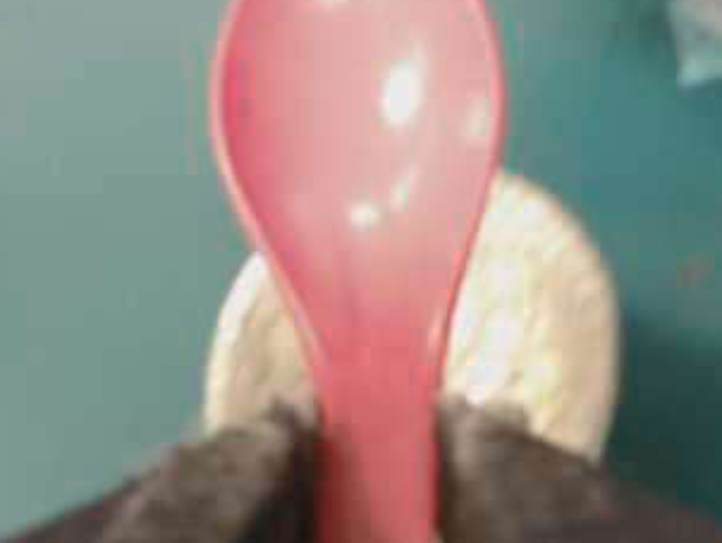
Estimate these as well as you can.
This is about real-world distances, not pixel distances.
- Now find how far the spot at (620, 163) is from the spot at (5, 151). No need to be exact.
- I get 5 inches.
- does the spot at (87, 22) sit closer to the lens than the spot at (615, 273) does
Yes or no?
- no
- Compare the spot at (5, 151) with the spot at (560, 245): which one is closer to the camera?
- The spot at (560, 245).
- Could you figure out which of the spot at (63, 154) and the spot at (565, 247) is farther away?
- The spot at (63, 154) is more distant.
